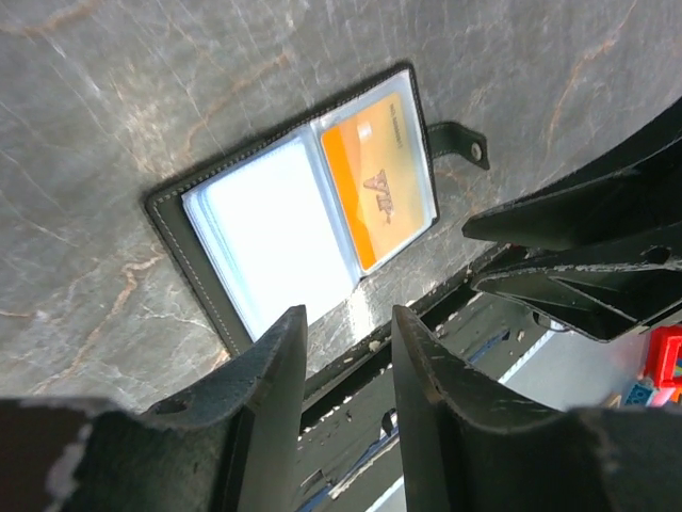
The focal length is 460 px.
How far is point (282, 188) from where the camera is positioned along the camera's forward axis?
214 mm

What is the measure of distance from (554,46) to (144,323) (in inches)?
13.11

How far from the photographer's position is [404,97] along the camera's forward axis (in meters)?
0.247

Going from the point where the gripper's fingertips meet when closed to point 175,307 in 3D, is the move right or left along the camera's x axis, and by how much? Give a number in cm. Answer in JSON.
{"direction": "left", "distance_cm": 7.6}

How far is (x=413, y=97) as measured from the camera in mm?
253

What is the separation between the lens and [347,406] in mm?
304

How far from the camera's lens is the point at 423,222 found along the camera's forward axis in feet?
0.945

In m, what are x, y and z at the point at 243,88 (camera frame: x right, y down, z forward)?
(-0.041, -0.071, 0.197)

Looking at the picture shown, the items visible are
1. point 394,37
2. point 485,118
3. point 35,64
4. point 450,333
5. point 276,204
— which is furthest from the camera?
point 450,333

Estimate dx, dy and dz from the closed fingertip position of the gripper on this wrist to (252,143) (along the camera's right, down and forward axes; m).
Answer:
(-0.041, -0.068, 0.053)

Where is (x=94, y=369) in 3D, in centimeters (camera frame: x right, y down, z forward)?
(-10.2, 4.7, 19.2)

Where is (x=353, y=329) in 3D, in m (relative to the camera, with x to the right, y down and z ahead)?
(0.008, 0.045, 0.286)

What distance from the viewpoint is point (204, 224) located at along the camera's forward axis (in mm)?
194

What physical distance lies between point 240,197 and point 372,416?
0.197 meters

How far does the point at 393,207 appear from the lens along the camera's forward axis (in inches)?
10.44

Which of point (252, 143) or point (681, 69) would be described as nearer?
point (252, 143)

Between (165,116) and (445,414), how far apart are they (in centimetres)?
16.1

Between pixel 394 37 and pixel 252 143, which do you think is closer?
pixel 252 143

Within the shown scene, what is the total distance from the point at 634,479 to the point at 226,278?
0.632 feet

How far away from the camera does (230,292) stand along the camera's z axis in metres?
0.212

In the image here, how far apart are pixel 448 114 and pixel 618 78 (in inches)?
9.66

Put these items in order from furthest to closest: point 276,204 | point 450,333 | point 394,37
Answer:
point 450,333, point 394,37, point 276,204

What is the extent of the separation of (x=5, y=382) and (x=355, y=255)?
0.537 ft

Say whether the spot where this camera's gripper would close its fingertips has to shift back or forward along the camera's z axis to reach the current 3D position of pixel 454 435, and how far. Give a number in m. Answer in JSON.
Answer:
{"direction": "back", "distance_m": 0.094}

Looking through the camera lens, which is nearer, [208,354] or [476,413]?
[476,413]

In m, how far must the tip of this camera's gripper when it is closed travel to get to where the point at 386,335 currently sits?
0.177

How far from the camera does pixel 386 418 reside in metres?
0.336
